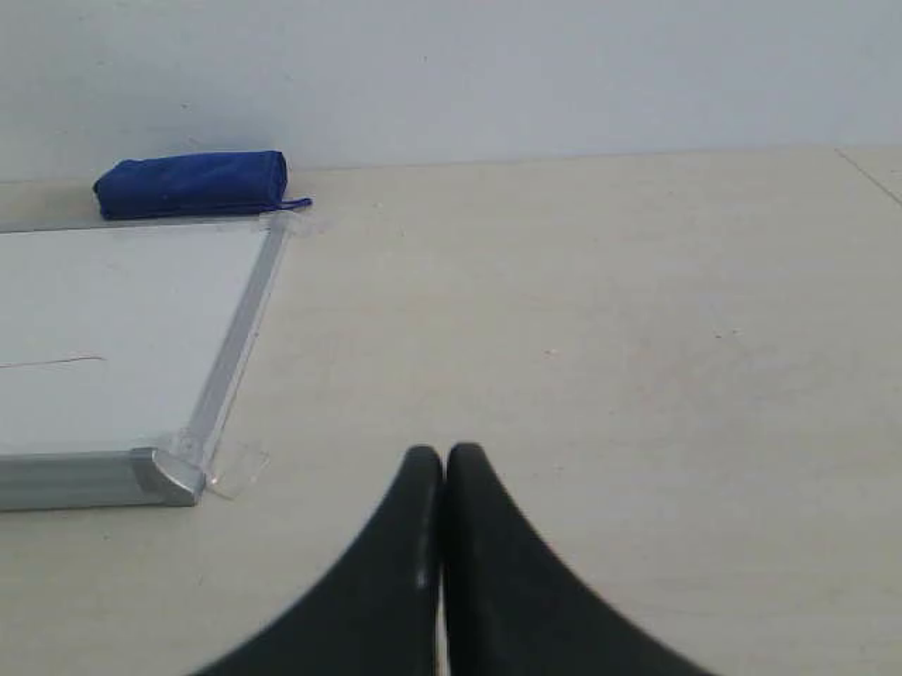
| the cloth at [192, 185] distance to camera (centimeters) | 57 |
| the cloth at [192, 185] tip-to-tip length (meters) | 0.16 |
